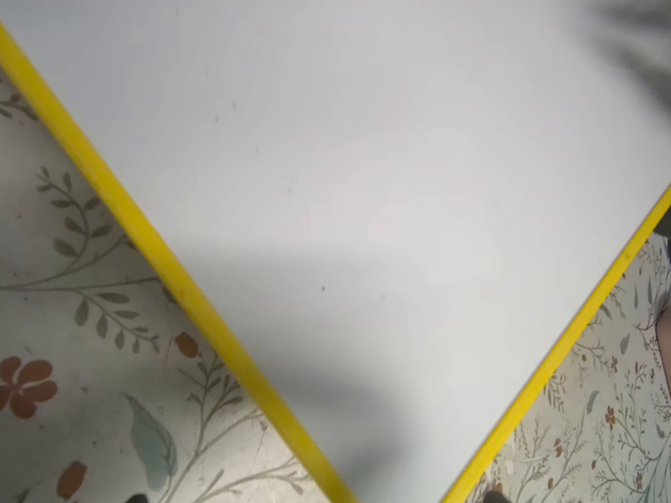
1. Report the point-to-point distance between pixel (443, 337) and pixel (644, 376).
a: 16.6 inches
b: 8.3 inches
a
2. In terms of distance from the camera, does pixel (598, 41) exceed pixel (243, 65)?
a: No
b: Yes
b
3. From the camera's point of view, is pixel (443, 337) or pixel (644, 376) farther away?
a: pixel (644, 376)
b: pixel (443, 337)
a
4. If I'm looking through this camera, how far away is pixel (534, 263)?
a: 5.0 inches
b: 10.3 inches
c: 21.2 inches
a
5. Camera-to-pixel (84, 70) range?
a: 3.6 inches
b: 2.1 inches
a
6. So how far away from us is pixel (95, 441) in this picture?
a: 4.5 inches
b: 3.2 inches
a
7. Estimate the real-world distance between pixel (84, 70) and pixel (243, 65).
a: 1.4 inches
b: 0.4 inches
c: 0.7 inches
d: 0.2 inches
a
